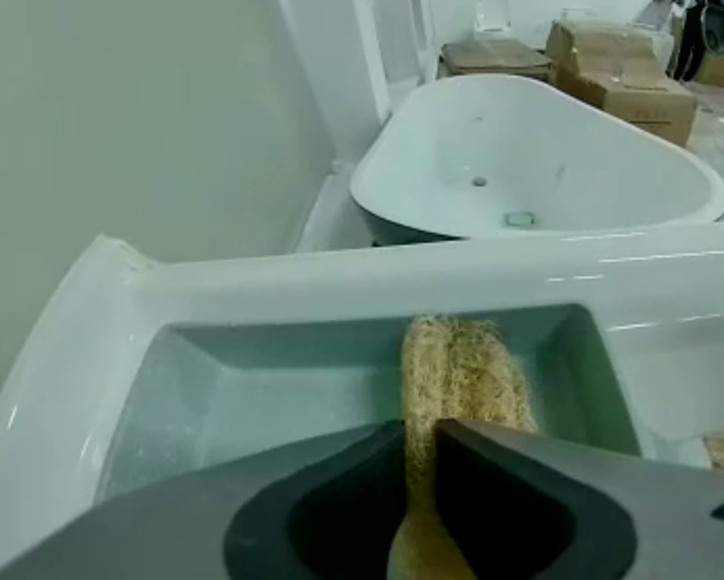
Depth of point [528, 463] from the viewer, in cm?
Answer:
Approx. 6.3 cm
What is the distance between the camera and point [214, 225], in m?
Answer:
Approx. 0.508 m
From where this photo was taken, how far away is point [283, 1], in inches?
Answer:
Approx. 26.1 in
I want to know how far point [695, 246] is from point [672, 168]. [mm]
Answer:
Approx. 594 mm
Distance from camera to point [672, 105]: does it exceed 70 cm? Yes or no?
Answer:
Yes
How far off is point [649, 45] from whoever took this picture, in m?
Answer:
Approx. 1.012 m
